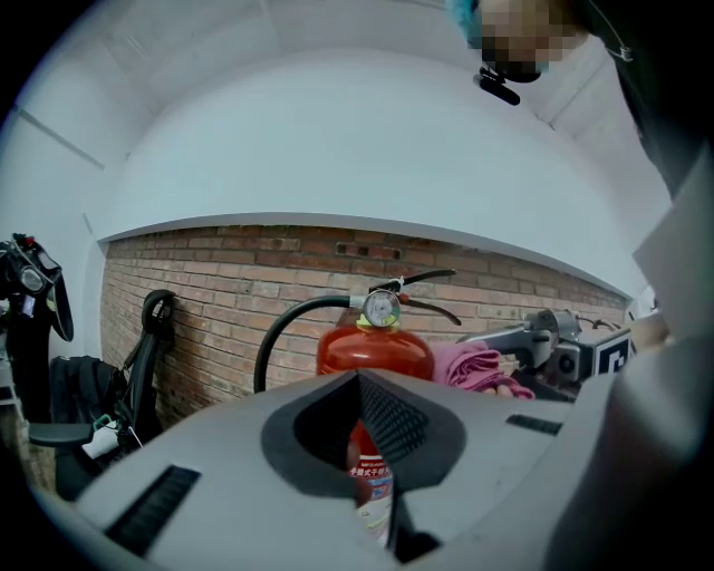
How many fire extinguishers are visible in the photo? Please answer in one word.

One

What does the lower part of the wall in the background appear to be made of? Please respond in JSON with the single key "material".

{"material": "brick"}

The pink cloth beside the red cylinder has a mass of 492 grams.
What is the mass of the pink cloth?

The pink cloth has a mass of 492 grams.

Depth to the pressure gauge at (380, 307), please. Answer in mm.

164

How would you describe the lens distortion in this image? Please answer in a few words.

Strong fisheye distortion with dark corners

